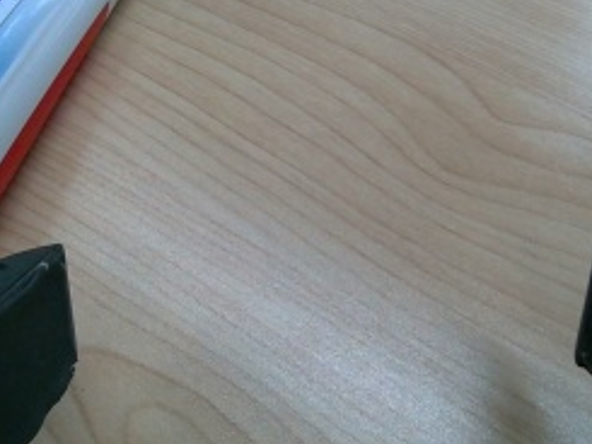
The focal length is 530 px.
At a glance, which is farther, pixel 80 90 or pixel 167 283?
pixel 80 90

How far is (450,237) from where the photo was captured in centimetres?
13.3

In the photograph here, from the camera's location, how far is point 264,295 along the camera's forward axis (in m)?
0.124

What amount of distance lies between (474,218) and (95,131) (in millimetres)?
108

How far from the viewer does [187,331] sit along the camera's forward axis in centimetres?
12.0

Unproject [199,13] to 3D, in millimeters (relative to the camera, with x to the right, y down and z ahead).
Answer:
(-33, -70, 177)

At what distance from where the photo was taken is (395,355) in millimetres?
117

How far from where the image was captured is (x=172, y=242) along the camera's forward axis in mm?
131

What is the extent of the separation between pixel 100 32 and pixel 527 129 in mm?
137

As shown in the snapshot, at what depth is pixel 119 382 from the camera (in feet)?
0.372

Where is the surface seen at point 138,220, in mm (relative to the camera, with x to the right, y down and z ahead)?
(-41, 0, 135)

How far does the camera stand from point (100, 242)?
0.131 meters

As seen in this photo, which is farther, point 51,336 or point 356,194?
point 356,194

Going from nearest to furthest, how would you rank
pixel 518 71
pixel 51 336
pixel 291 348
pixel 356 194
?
pixel 51 336 < pixel 291 348 < pixel 356 194 < pixel 518 71

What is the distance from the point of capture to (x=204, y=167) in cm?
14.4

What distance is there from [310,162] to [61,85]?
0.074m

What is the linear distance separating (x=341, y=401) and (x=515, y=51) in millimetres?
123

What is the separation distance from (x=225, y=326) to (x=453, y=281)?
55mm

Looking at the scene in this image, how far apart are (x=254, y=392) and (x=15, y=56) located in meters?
0.102

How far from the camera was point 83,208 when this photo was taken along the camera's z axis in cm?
13.7

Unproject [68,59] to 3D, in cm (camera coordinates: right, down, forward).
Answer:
(-6.5, -4.6, 14.8)

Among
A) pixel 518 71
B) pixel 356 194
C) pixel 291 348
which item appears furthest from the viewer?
pixel 518 71
